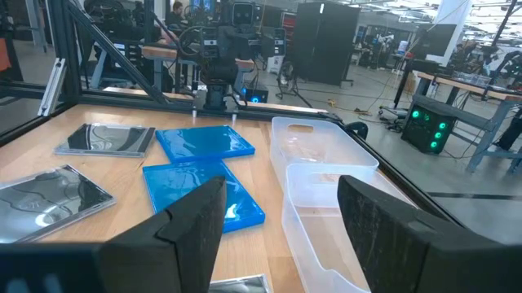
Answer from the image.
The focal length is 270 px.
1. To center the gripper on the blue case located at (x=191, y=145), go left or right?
I'm going with left.
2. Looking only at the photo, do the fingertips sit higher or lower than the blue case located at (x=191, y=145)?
The fingertips are lower in the photo.
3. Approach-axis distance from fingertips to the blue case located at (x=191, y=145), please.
39.5 centimeters from the fingertips.
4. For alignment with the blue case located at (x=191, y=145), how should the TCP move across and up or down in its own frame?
You'd move 14.8 centimeters left and 12.8 centimeters down.
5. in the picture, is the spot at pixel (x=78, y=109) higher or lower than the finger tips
In the picture, the spot at pixel (x=78, y=109) appears higher than the finger tips.
